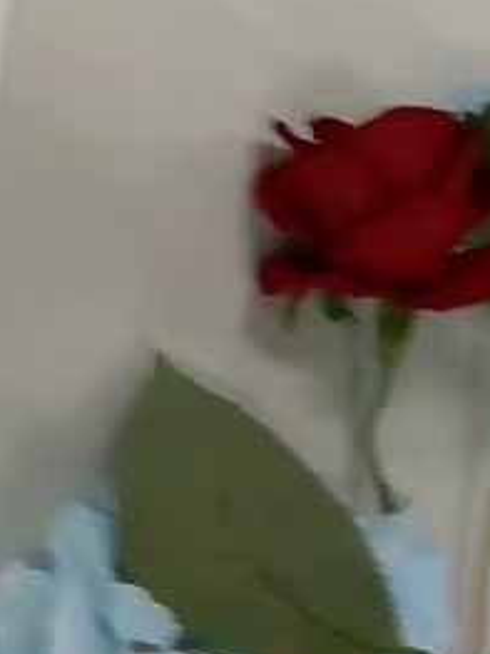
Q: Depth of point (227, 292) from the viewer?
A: 357 millimeters
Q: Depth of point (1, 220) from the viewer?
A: 301 millimeters
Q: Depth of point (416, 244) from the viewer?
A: 337 millimeters
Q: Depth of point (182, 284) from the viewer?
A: 344 millimeters
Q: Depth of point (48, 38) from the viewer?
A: 320 millimeters
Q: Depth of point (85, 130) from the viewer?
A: 326 millimeters
